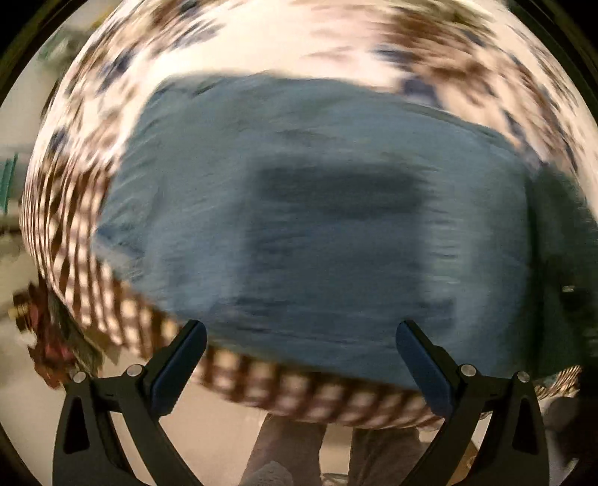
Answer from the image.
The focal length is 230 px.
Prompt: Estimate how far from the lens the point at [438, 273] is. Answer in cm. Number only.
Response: 12.2

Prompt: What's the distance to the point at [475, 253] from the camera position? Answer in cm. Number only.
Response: 12.0

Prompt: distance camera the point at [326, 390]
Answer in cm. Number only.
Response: 13.5

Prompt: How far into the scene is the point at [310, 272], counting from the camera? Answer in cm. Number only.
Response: 12.6

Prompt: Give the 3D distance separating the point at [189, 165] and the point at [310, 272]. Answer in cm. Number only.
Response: 10.4

